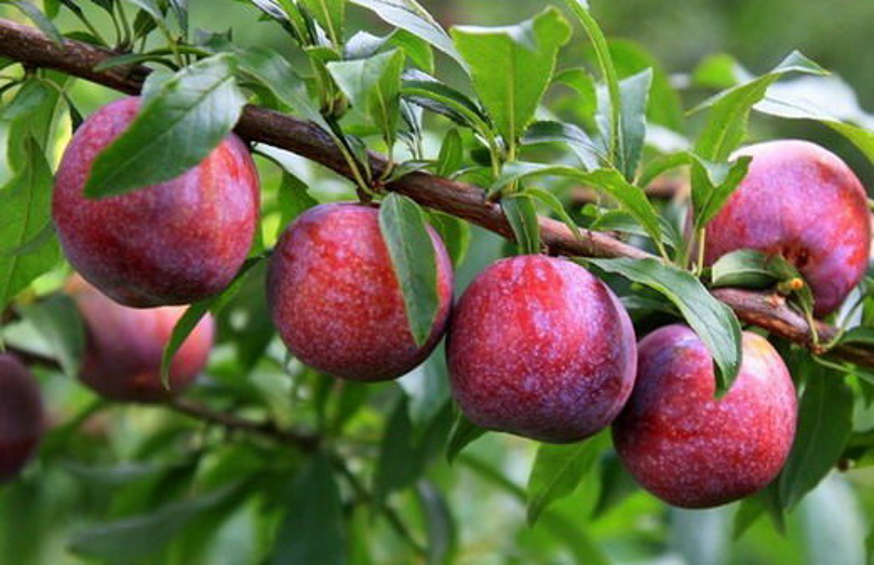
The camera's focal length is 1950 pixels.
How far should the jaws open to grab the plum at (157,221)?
around 0.054 m
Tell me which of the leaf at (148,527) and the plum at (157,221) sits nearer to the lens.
the plum
